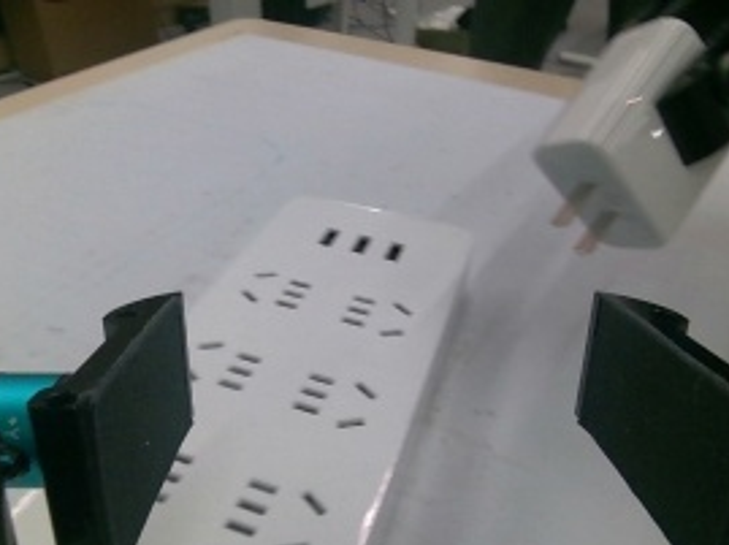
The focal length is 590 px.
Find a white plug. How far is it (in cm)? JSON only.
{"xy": [611, 164], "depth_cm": 16.4}
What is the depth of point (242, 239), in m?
0.30
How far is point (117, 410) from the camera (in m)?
0.08
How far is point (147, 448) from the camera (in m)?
0.09
